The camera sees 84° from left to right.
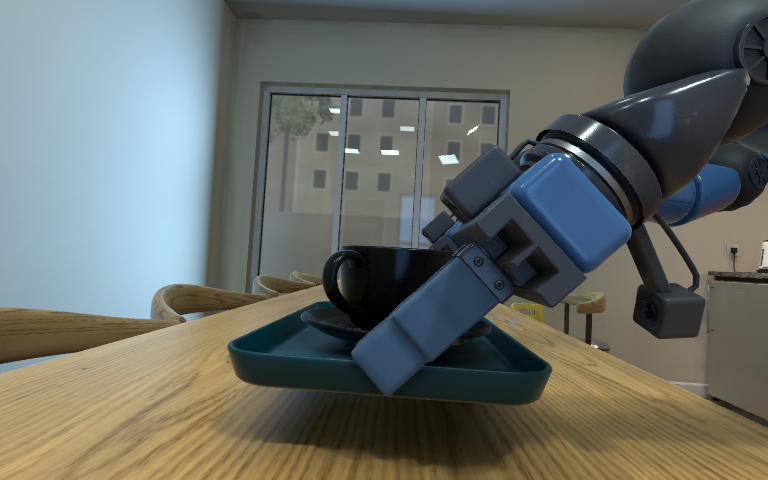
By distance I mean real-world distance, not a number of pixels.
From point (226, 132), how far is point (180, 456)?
345.2 cm

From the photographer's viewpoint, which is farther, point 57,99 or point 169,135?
point 169,135

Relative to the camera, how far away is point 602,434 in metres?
0.288

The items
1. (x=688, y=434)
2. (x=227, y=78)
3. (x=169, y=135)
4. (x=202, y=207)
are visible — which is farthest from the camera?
(x=227, y=78)

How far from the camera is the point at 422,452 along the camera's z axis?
245mm

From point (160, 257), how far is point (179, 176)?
0.531 m

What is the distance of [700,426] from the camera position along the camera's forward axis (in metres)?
0.315

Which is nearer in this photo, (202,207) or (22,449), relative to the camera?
(22,449)

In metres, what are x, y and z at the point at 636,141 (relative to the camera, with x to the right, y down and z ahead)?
(0.115, -0.045, 0.195)

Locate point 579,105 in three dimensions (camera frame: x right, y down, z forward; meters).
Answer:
(1.472, -1.013, 3.228)

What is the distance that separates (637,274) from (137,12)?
357.0cm

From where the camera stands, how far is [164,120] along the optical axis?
2.513 m

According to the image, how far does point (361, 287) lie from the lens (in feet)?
1.071

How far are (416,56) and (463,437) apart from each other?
11.228 feet

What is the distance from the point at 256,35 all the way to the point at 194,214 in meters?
1.550

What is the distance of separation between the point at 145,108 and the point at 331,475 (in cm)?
260.6

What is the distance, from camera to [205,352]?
450 mm

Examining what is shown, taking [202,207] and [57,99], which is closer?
[57,99]

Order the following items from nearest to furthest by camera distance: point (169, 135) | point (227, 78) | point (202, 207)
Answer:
point (169, 135)
point (202, 207)
point (227, 78)

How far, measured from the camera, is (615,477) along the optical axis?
0.229m

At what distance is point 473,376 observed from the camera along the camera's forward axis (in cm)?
22.2

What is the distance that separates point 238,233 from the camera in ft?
10.928

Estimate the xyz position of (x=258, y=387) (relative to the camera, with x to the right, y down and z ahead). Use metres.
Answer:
(-0.101, 0.119, 0.345)
